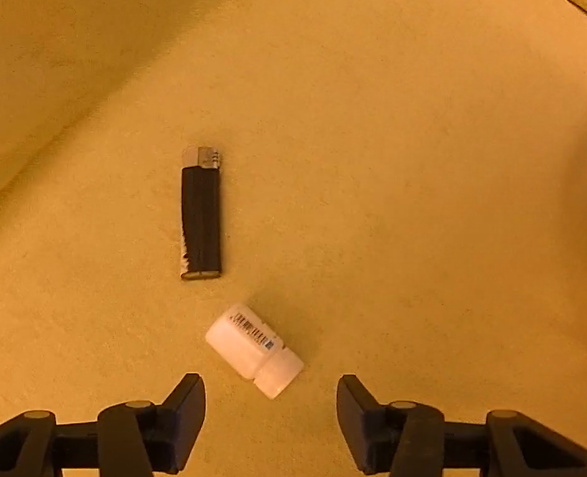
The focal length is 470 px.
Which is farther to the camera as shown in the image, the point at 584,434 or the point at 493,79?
the point at 493,79

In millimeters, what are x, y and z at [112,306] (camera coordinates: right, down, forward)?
(-112, 41, 269)

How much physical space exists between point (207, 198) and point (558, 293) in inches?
9.68

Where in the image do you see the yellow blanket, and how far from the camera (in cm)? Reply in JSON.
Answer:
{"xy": [36, 63], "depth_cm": 26.3}

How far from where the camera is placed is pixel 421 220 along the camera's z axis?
29.9cm

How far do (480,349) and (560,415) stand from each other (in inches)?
3.00

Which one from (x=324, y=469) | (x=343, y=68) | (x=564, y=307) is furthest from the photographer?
(x=343, y=68)

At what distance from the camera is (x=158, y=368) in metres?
0.255

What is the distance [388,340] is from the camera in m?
0.268

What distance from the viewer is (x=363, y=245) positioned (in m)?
0.291

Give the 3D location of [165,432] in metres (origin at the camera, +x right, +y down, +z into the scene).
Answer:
(-0.030, 0.045, 0.098)

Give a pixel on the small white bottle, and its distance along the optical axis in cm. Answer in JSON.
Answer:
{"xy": [255, 349], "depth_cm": 24.4}

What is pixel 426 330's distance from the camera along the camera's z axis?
0.271m

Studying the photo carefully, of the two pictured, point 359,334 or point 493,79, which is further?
point 493,79

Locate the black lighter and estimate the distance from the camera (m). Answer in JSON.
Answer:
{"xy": [202, 215], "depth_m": 0.283}

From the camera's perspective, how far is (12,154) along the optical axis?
290 mm

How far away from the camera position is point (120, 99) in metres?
0.330

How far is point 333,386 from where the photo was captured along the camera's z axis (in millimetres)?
255

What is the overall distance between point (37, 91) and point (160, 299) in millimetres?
173

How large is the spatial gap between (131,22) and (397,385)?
31.8 cm
